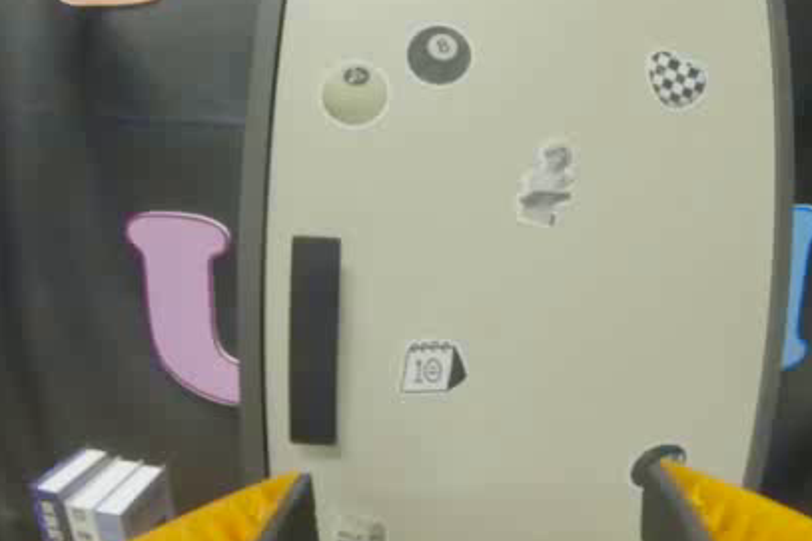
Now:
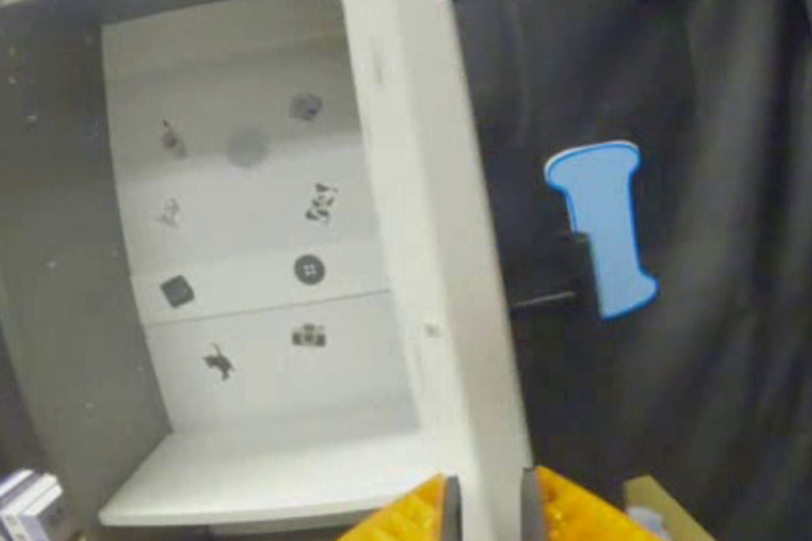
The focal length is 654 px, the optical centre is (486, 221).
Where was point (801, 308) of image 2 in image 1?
out of view
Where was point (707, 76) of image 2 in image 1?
out of view
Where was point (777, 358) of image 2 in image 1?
out of view
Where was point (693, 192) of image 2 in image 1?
out of view
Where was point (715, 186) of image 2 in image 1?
out of view
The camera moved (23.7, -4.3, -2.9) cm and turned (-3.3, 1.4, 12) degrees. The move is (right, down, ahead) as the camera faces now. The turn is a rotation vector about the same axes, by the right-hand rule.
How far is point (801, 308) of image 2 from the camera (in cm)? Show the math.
In image 1: out of view, so can't triangulate
Depth by eye ≈ 99.5 cm
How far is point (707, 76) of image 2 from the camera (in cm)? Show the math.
In image 1: out of view, so can't triangulate
Depth by eye ≈ 95.5 cm
